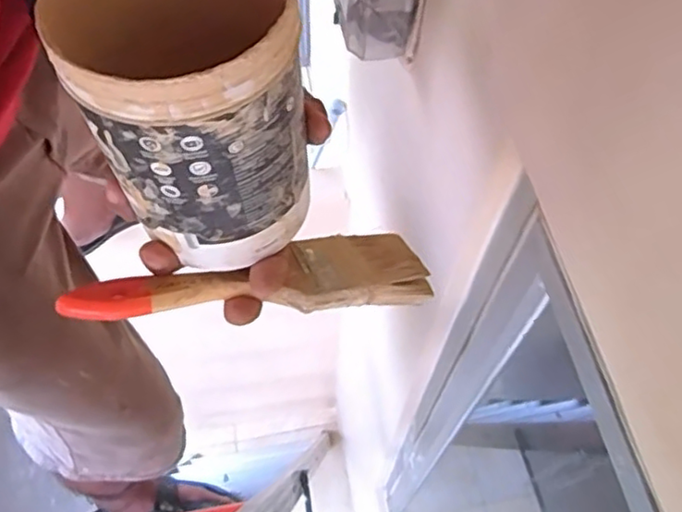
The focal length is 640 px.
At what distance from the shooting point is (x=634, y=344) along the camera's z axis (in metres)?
0.33

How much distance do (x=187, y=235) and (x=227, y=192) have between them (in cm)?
4.4

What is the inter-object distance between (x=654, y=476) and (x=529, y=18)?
27.6 cm

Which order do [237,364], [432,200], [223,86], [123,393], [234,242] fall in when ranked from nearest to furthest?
[223,86]
[234,242]
[123,393]
[432,200]
[237,364]

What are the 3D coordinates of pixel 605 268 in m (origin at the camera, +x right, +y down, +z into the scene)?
(0.145, 0.007, 0.349)

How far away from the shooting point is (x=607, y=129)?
336 millimetres

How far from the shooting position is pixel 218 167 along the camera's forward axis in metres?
0.28

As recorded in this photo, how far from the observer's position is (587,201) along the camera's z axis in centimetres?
35.9

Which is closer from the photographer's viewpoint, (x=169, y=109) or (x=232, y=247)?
(x=169, y=109)

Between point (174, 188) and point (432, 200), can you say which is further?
point (432, 200)

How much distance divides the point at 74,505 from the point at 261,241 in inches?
88.62

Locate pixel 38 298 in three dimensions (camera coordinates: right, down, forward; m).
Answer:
(-0.244, 0.034, 0.514)

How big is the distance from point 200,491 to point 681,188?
906 mm

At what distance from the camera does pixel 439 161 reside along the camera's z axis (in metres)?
0.66

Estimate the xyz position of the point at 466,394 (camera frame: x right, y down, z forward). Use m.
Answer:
(0.154, 0.170, 0.787)

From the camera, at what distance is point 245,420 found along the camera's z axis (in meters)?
2.38

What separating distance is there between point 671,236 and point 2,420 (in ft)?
8.32

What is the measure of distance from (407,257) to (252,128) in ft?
0.50

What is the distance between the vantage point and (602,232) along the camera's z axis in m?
0.35

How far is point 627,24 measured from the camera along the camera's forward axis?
0.32 meters

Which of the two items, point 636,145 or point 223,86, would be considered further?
point 636,145

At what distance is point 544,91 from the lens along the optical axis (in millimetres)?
388

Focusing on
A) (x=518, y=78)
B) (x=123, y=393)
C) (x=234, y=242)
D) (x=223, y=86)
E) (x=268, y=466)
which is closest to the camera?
(x=223, y=86)
